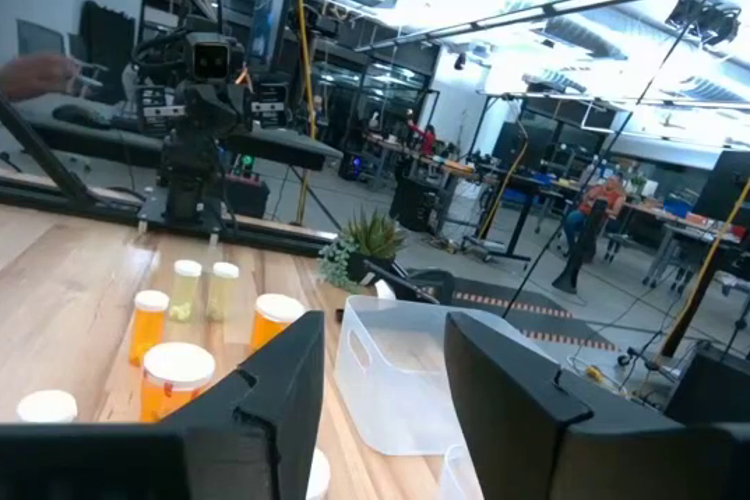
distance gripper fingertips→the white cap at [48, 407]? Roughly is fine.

22 cm away.

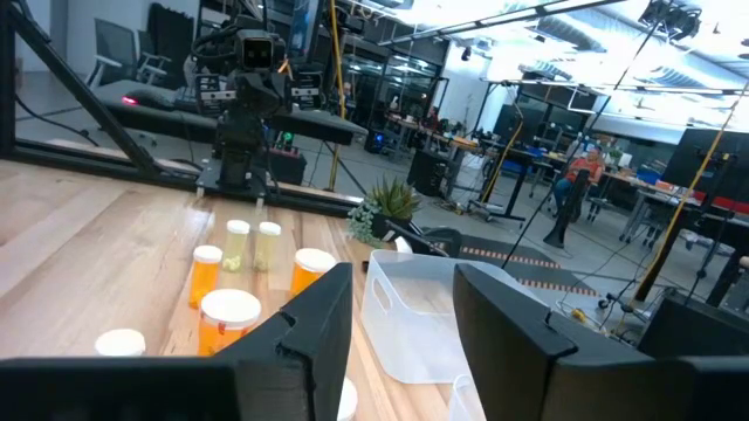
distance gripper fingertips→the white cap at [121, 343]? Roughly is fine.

22 cm away.

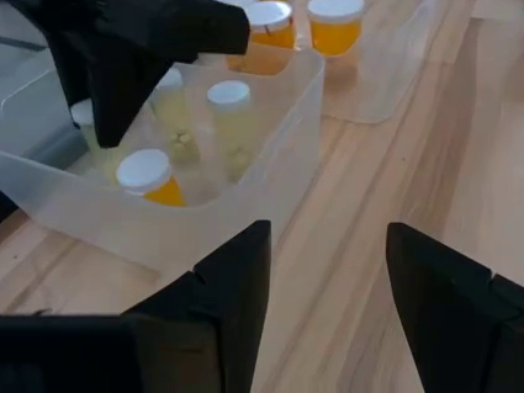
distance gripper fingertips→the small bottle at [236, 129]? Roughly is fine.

16 cm away.

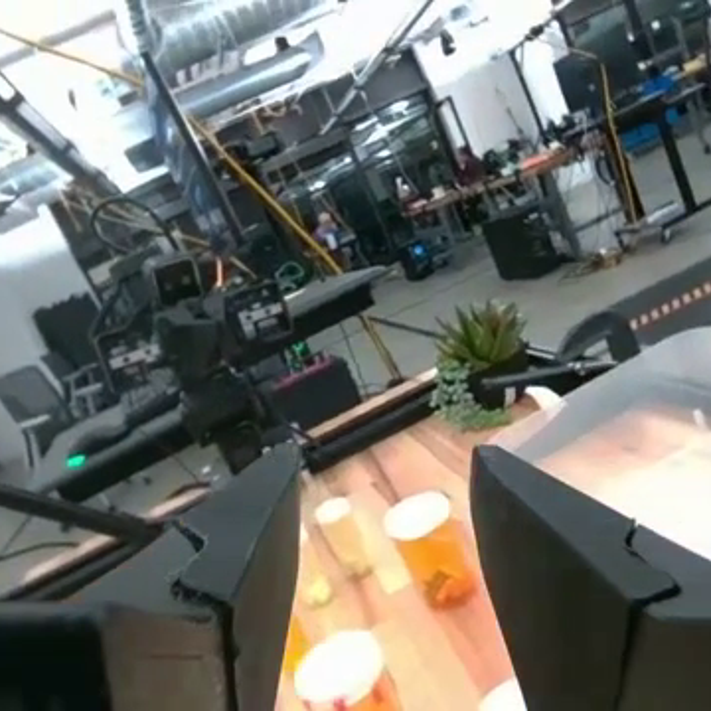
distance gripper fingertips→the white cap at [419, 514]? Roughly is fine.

33 cm away.

